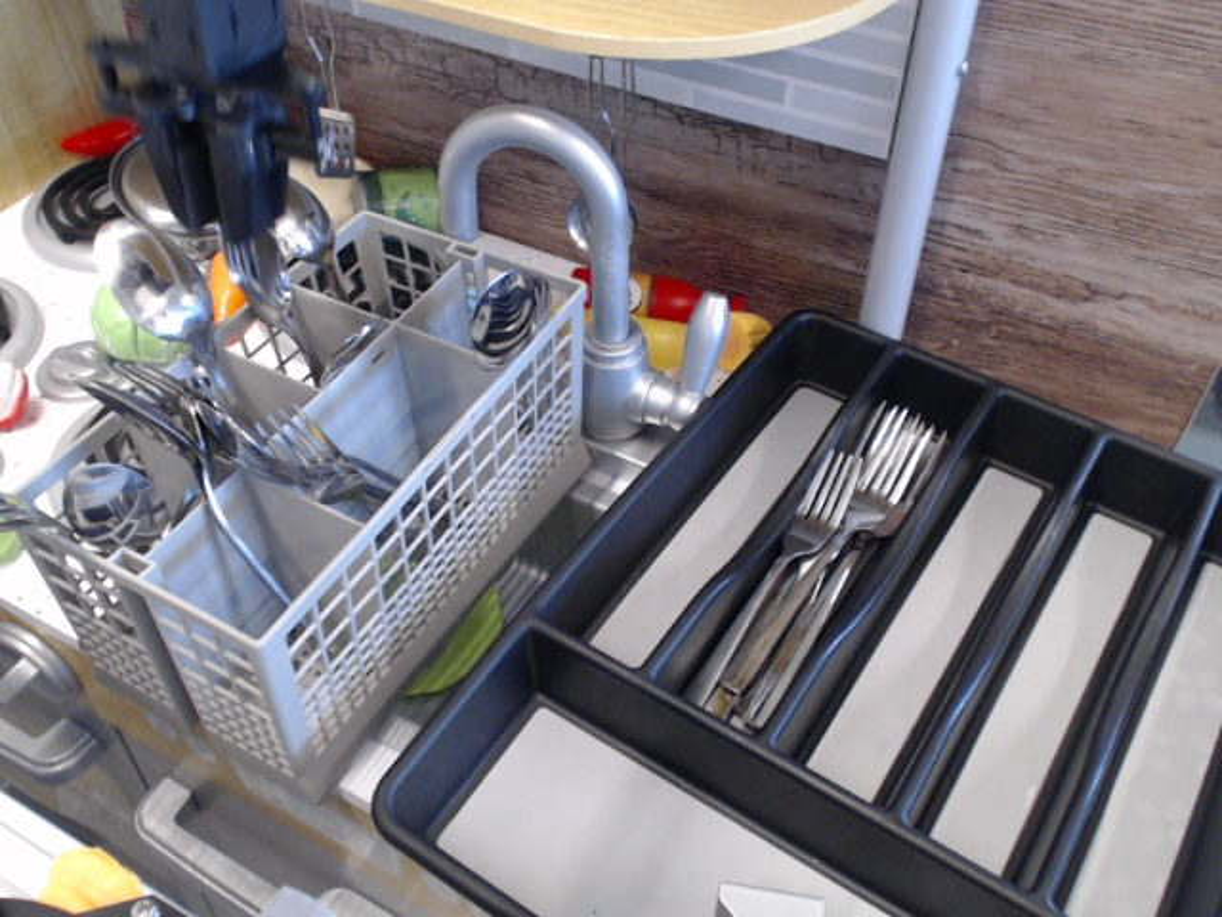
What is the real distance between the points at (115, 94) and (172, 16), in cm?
5.6
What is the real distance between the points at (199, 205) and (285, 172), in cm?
3.9
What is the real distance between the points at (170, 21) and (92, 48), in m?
0.048
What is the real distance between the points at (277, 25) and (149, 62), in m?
0.048
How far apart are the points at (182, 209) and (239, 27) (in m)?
0.075
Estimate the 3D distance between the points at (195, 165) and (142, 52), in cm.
4.4
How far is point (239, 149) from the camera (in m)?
0.416
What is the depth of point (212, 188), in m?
0.460
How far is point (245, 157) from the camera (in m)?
0.419
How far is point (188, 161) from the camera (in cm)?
44.2
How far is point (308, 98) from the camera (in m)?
0.402
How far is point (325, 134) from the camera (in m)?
0.417
